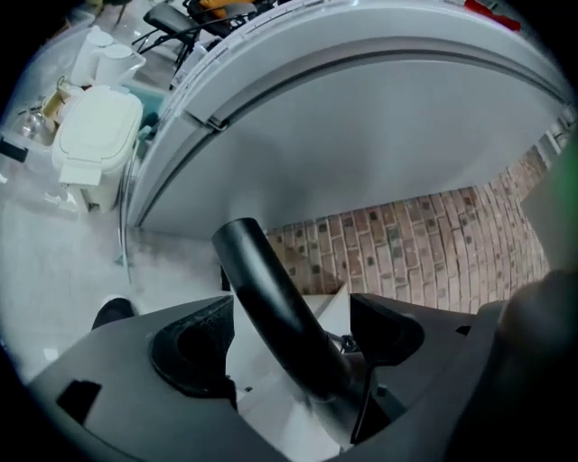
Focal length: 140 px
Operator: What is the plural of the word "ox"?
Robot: Oxen
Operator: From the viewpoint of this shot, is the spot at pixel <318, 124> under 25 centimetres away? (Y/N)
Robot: Y
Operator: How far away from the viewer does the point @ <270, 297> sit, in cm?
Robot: 8.3
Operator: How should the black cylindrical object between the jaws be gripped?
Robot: Firmly, around its sides
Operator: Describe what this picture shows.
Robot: A wide-angle view past two gripper jaws shows a black tube-like object, a large pale panel, a brick-patterned surface and some household clutter at the upper left.
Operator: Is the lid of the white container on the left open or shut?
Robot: The lid of the white container is shut.
